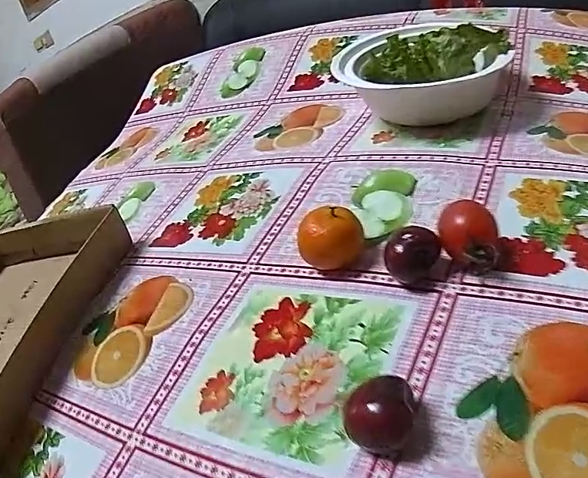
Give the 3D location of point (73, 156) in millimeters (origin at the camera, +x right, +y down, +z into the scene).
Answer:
(-710, -306, 1418)

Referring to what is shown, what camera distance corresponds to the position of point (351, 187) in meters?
0.322

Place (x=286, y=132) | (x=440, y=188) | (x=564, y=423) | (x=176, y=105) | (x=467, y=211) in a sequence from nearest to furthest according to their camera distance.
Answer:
(x=564, y=423) < (x=467, y=211) < (x=440, y=188) < (x=286, y=132) < (x=176, y=105)

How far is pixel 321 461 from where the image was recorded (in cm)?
16.8

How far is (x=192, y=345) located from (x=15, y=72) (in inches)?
119.77

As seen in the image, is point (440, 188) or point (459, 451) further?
point (440, 188)

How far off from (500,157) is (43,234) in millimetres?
376

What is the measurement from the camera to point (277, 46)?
21.91 inches

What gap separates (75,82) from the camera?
1.381 meters

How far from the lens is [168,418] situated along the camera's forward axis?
212 millimetres

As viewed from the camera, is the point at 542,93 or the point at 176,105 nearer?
the point at 542,93

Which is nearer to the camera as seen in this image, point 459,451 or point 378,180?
point 459,451

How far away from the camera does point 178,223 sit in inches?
14.46

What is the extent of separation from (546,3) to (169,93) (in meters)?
1.087

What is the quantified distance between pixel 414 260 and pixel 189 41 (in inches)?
73.15

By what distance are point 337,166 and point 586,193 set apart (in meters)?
0.175

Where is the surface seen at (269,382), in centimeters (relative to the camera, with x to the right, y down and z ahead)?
(-1.2, 6.5, 21.0)

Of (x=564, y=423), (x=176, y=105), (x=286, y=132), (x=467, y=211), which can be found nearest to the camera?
(x=564, y=423)

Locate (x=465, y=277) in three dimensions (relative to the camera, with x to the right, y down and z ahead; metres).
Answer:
(0.084, 0.017, 0.225)

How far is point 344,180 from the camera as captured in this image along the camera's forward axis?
1.090ft

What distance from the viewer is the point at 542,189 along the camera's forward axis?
0.264 meters

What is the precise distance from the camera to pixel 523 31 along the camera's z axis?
1.397ft

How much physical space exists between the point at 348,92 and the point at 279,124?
7.5 centimetres
